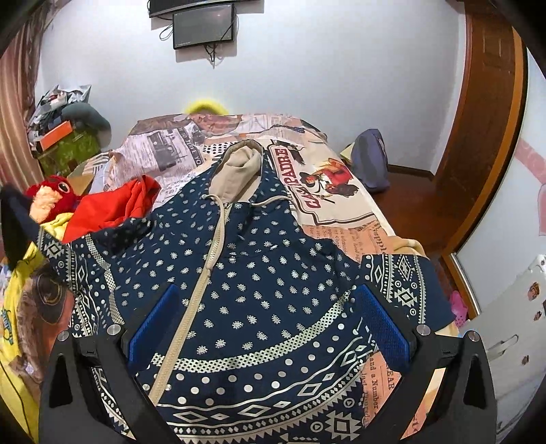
Could you estimate how far the spot at pixel (222, 315) is from the camera? A rough figure will do. 228 mm
In terms of distance to the camera, which is greater: the spot at pixel (363, 106) or the bed near (341, 204)? If something is missing from the image, reply "NOT_FOUND". The spot at pixel (363, 106)
ok so the spot at pixel (394, 68) and the spot at pixel (144, 383), which one is further away from the camera in this shot The spot at pixel (394, 68)
